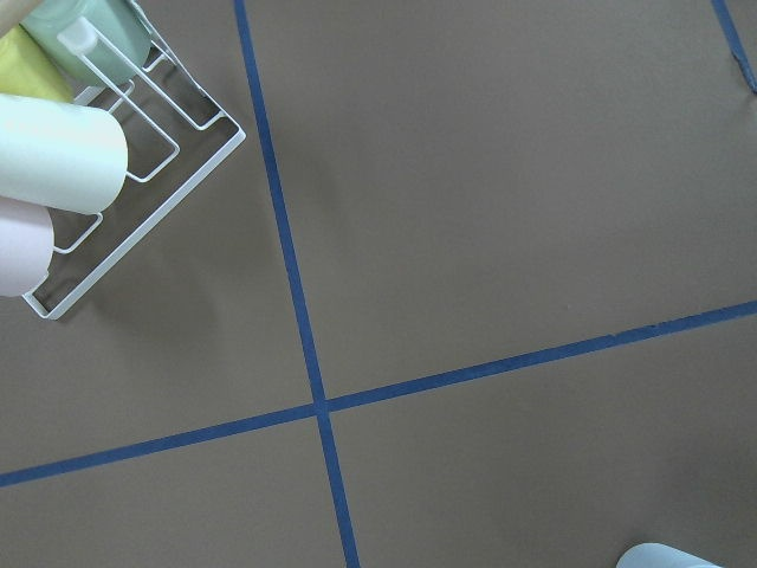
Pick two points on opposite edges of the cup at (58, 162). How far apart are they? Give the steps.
Actual size ≈ 6.7 cm
Opposite edges: (52, 206), (67, 104)
Size in the image = √((67 - 52)² + (206 - 104)²) = 103 px
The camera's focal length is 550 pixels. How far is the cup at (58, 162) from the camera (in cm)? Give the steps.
Depth = focal length × actual size / size in the image = 550 × 6.7 / 103 = 35.8 cm
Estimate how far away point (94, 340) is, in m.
0.453
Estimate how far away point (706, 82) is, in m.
0.451
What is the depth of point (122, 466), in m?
0.436
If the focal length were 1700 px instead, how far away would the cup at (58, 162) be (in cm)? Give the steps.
Depth = focal length × actual size / size in the image = 1700 × 6.7 / 103 = 110.6 cm
